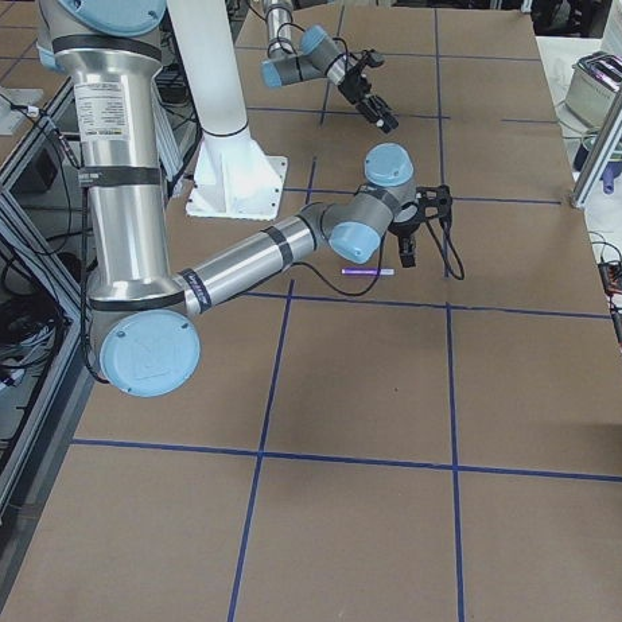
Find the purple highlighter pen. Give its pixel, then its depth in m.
(358, 272), 1.292 m
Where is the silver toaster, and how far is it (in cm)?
(597, 78), 175.9 cm
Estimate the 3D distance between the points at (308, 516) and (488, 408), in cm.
43.9
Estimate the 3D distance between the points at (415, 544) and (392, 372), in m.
0.362
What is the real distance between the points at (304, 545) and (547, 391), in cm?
61.1
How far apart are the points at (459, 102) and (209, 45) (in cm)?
97.6
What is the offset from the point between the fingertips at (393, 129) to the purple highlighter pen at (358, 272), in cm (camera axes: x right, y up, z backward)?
-9.5, -39.1, 5.4
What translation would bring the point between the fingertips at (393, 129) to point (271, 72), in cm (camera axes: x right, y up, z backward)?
-33.8, 17.4, -3.6
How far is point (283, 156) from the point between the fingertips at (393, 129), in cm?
39.0
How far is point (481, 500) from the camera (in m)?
0.971
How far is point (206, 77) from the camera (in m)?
1.147
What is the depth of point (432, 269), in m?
1.308
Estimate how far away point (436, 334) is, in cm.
119.0
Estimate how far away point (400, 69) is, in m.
1.871
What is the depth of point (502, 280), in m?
1.292
